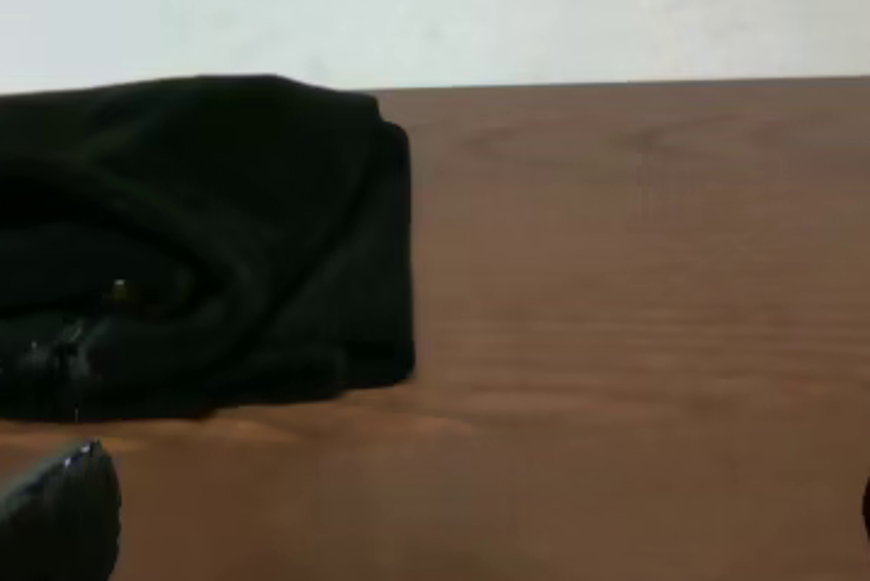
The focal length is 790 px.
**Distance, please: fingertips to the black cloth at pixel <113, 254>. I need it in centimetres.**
28.4 cm

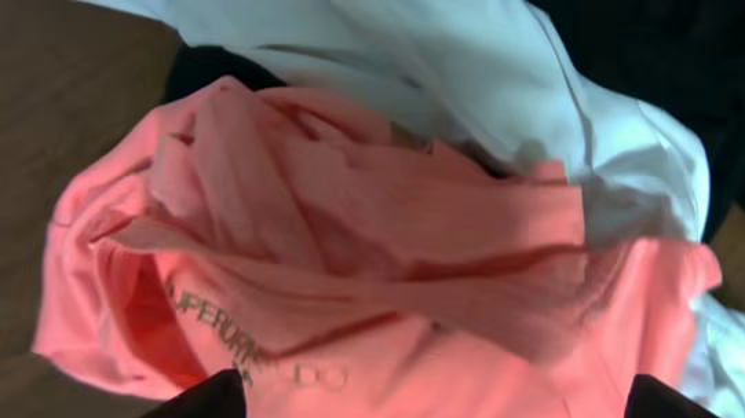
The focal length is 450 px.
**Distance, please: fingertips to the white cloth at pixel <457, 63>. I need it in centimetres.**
11.7 cm

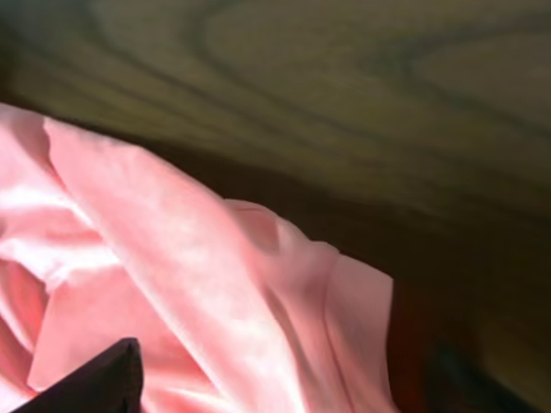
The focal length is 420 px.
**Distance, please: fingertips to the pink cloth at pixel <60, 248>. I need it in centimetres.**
15.0 cm

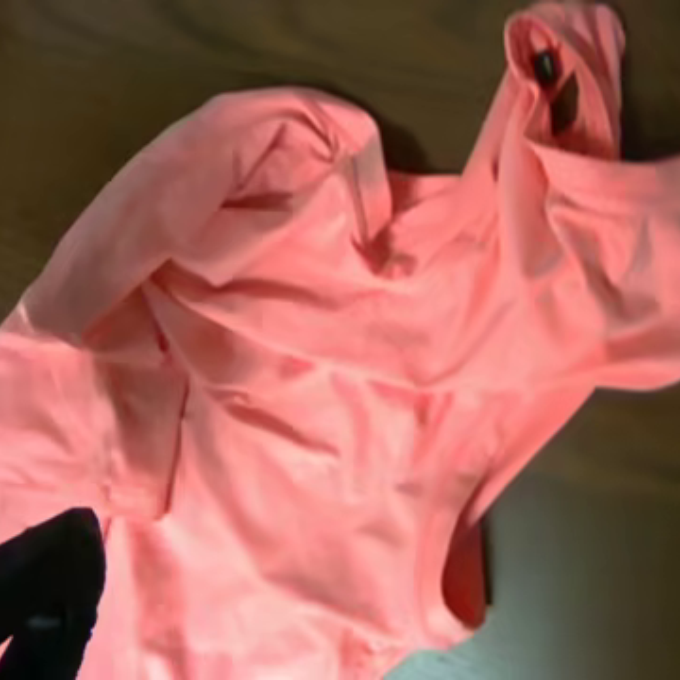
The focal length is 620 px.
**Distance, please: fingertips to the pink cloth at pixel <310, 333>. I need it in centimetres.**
27.5 cm

